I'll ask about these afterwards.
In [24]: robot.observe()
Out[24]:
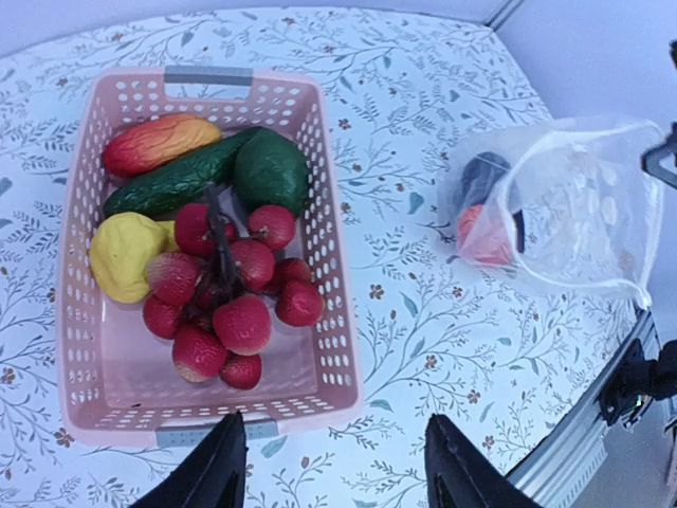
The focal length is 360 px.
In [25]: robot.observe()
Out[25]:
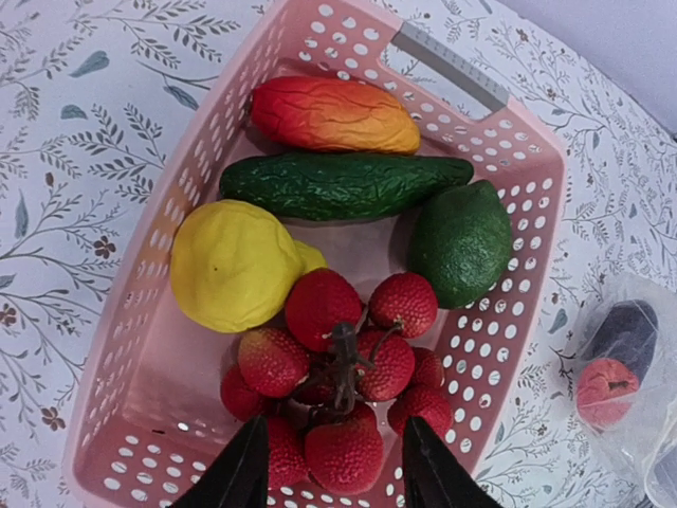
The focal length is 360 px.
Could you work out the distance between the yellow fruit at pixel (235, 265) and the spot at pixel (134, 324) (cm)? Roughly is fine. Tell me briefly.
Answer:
Somewhere around 6 centimetres.
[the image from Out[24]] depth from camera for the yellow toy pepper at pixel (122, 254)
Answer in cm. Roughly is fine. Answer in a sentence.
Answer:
The camera is 23 centimetres from the yellow toy pepper at pixel (122, 254).
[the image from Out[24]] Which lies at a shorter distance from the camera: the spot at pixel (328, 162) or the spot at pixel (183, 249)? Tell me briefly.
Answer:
Looks like the spot at pixel (183, 249).
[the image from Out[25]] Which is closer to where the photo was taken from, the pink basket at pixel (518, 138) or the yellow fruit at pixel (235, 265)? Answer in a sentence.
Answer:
That would be the yellow fruit.
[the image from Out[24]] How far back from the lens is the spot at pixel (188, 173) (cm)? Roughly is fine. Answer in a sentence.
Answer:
That's 28 centimetres.
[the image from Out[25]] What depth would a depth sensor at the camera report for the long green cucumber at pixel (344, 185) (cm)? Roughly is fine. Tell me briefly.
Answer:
Somewhere near 20 centimetres.
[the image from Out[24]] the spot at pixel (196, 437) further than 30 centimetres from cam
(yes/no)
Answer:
No
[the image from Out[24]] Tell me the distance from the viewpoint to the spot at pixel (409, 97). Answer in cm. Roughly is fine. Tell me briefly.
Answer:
Estimated at 47 centimetres.
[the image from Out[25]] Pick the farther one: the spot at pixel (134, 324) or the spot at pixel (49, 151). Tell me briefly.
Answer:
The spot at pixel (49, 151).
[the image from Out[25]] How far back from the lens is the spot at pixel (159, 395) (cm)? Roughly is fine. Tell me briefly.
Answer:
Approximately 20 centimetres.
